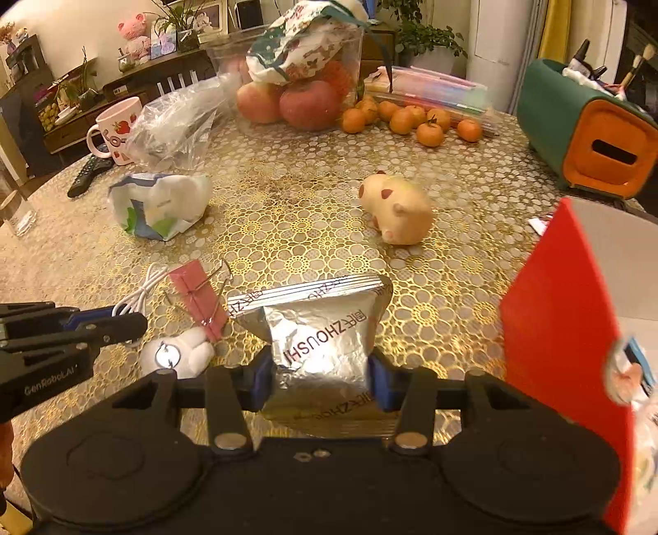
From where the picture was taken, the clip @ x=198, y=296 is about 190mm away.
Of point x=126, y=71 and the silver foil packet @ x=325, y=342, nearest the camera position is the silver foil packet @ x=325, y=342.
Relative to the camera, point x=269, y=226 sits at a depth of 285mm.
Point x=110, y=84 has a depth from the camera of 1233mm.
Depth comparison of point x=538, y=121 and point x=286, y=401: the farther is point x=538, y=121.
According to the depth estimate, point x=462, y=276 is 236mm from the camera.
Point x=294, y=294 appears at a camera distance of 135mm.
